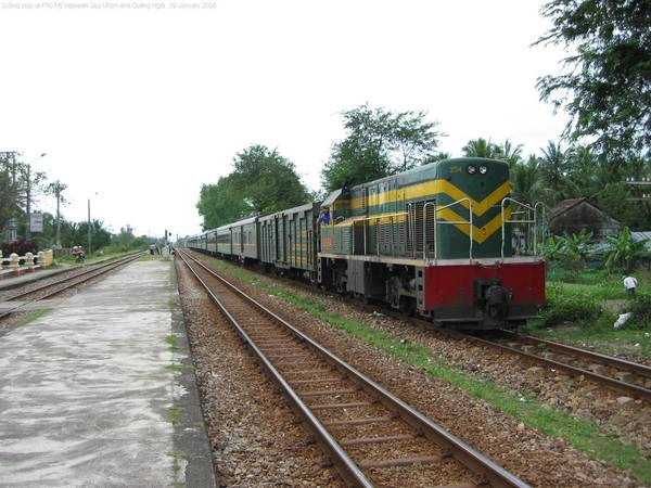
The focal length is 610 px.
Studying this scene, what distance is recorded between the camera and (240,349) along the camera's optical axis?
10.3 metres

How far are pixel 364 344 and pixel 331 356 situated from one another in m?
1.94

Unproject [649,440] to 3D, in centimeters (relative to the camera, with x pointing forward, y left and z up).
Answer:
(545, -290, -176)

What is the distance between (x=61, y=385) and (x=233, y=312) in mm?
8002

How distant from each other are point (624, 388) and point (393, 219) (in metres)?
6.74

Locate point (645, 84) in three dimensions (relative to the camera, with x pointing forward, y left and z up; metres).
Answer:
(9.15, -4.81, 2.41)

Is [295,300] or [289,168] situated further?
[289,168]

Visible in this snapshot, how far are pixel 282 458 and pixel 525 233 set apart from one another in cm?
802

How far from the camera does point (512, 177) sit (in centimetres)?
4756

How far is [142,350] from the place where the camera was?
374 inches

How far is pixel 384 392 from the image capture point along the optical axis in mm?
6609

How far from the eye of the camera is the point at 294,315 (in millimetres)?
15008

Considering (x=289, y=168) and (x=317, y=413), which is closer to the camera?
(x=317, y=413)

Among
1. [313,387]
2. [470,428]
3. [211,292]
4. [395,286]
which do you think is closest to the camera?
[470,428]

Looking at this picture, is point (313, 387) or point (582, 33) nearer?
point (313, 387)

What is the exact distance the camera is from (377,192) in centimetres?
1471

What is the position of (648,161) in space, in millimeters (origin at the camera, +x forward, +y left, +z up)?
(9805, -5204, 1338)

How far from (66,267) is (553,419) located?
40181 mm

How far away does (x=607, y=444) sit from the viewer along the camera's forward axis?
5.42 meters

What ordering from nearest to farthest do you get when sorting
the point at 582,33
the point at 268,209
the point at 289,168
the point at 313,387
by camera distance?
the point at 313,387 → the point at 582,33 → the point at 268,209 → the point at 289,168

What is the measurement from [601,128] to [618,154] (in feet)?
1.67

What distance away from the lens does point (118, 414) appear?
596cm

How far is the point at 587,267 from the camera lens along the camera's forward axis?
2630 centimetres
